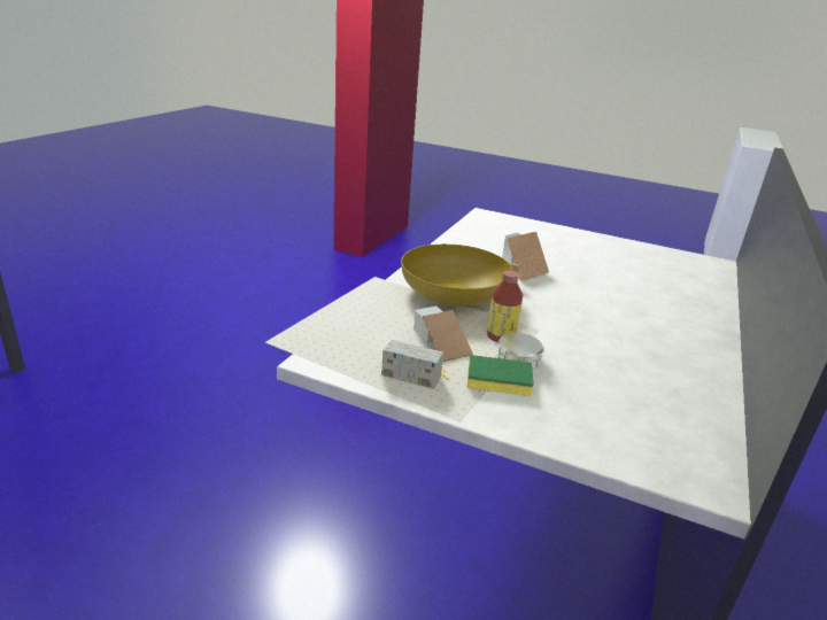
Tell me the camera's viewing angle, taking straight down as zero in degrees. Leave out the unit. 62
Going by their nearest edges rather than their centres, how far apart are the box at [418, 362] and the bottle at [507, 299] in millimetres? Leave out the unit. 178
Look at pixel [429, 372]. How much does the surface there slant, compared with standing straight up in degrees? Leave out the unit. 1
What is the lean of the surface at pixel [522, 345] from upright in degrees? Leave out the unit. 90
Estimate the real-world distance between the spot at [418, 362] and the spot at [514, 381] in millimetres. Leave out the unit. 166
